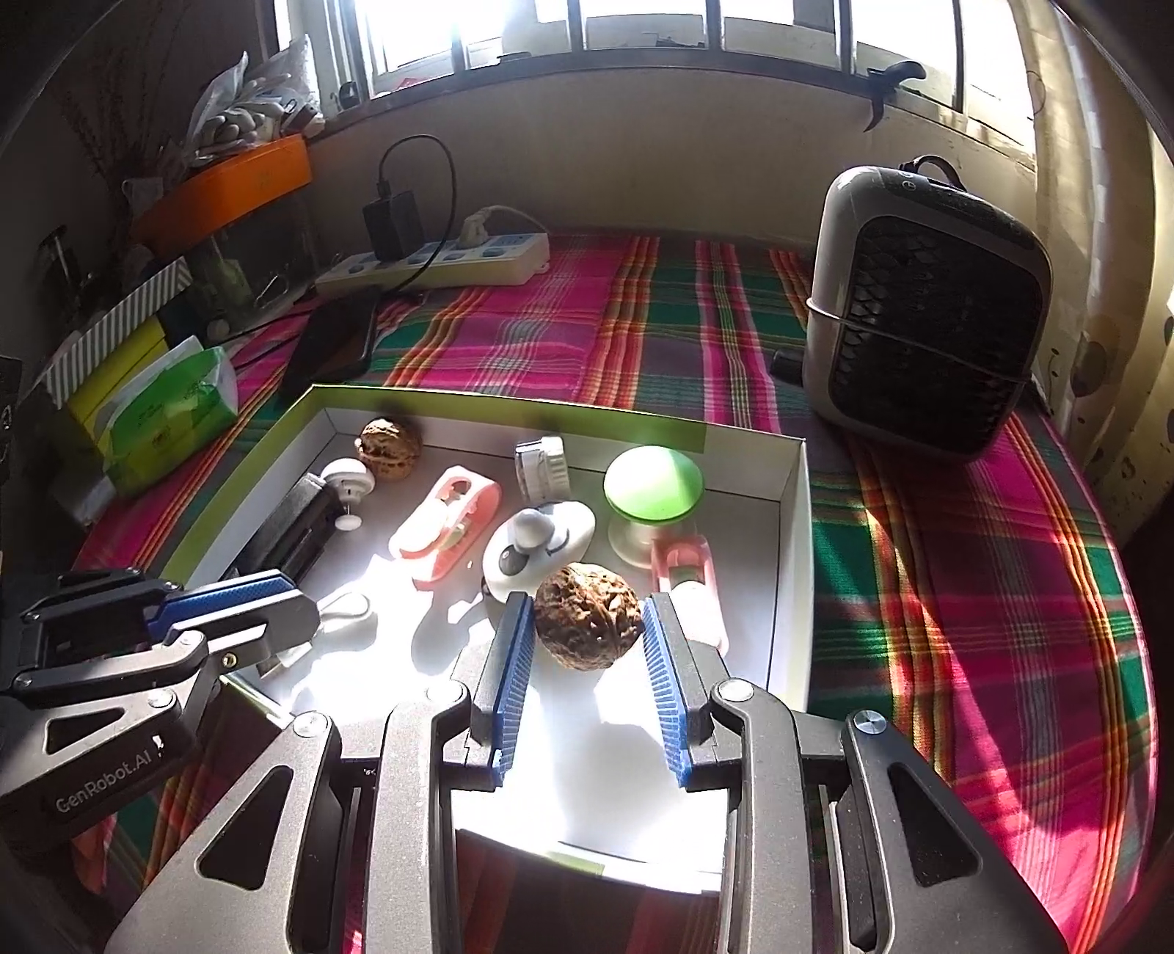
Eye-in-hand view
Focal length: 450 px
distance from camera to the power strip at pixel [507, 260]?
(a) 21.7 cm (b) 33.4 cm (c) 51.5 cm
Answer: b
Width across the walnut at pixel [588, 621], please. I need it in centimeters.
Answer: 2.7 cm
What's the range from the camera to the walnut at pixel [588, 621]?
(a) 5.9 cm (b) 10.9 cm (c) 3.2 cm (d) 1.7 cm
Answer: b
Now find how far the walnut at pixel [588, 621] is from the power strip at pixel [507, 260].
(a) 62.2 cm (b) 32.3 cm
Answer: b
